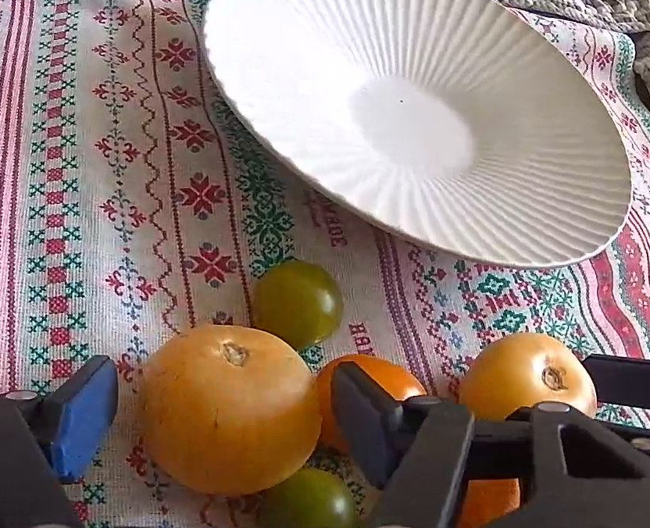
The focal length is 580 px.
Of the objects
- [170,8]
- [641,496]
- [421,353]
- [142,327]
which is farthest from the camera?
[170,8]

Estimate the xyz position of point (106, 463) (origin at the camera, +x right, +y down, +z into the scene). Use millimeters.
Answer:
(-60, 57, 150)

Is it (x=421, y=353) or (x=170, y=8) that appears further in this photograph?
(x=170, y=8)

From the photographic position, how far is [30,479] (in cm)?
7.0

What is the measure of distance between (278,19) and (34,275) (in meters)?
0.163

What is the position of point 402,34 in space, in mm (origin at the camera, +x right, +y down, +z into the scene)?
(45, -123, 299)

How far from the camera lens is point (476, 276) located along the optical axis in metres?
0.242

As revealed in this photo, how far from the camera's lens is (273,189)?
22.6 centimetres

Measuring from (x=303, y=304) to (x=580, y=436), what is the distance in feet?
0.359

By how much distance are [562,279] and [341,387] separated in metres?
0.156

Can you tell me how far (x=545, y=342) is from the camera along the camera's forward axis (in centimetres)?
19.3

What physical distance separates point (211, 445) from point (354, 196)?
0.314 feet

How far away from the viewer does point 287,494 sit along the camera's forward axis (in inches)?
5.95

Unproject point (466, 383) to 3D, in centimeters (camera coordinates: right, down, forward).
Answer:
(4.8, 4.0, 19.0)

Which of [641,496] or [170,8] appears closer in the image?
[641,496]

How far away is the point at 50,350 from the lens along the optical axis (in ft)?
0.536

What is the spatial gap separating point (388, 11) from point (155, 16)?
126mm

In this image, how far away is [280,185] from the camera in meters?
0.229

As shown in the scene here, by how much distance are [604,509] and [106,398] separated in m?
0.105

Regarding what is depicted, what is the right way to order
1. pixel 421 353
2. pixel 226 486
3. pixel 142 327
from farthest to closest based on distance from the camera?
pixel 421 353
pixel 142 327
pixel 226 486

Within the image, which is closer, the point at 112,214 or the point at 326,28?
the point at 112,214

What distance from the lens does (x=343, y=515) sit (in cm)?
15.3

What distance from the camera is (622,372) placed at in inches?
7.63
